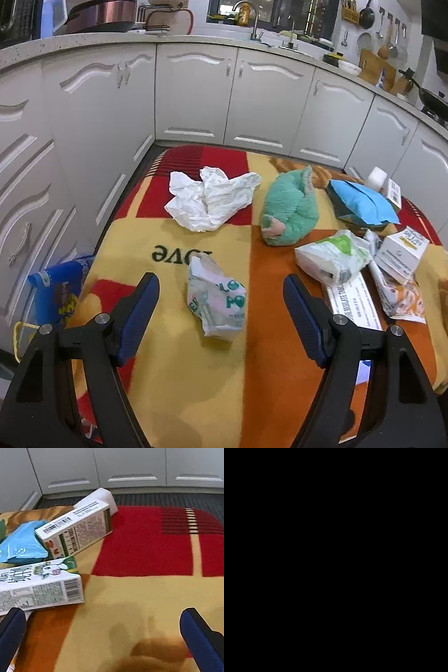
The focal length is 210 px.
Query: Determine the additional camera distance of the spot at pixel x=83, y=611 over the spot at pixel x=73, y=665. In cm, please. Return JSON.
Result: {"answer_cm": 4.1}
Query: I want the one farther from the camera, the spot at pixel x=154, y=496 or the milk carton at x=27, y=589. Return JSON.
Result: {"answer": "spot at pixel x=154, y=496"}
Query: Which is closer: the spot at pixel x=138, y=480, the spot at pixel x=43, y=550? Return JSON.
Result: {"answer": "spot at pixel x=43, y=550"}
